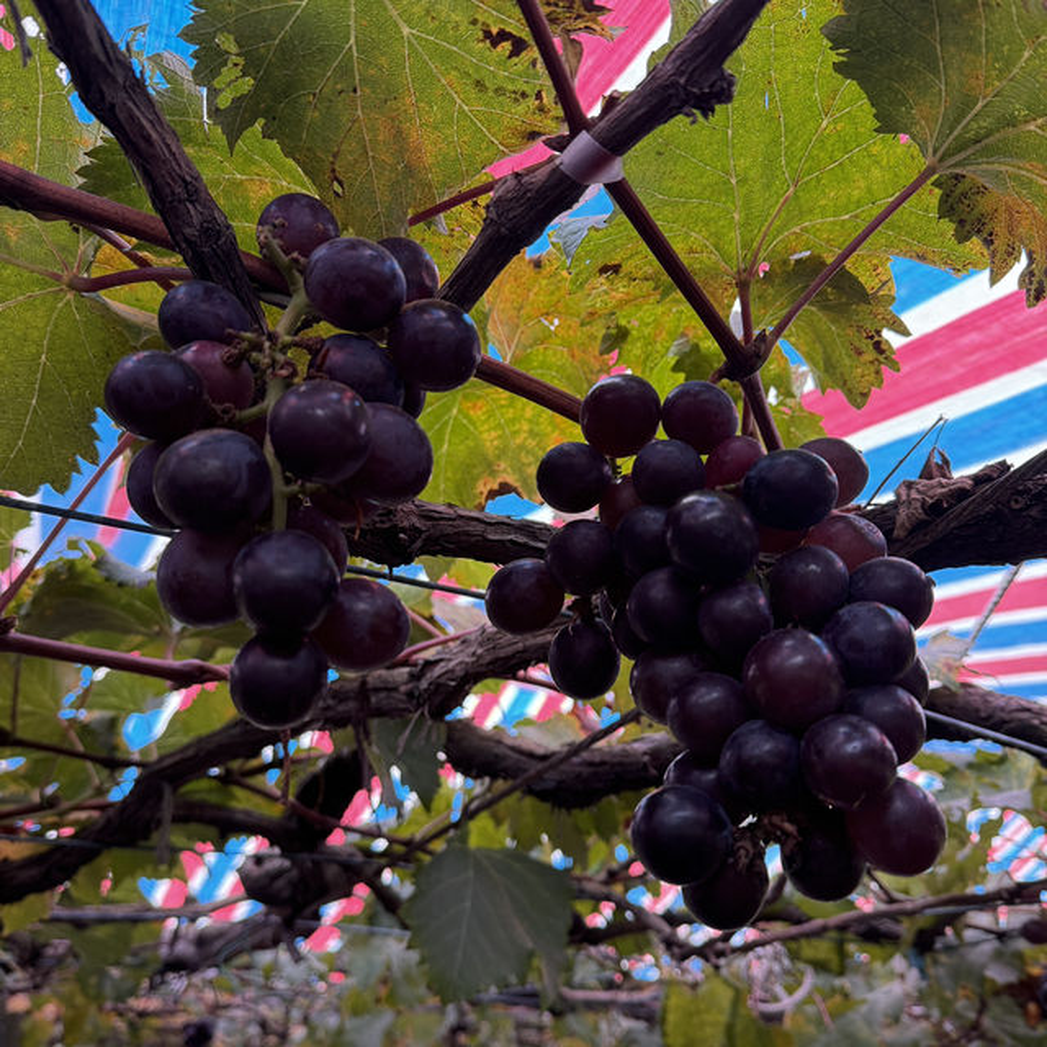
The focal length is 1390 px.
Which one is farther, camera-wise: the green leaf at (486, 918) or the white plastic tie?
the green leaf
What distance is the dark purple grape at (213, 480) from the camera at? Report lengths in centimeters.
26.5 cm
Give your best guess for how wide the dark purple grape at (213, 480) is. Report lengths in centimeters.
2.3 cm
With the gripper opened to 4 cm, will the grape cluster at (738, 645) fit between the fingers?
no
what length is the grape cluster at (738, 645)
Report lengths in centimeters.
12.6 cm
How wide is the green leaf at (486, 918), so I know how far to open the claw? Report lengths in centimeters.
6.6 cm
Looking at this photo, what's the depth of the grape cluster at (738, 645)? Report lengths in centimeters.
30.7 cm
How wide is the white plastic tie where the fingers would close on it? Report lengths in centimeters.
1.0 cm
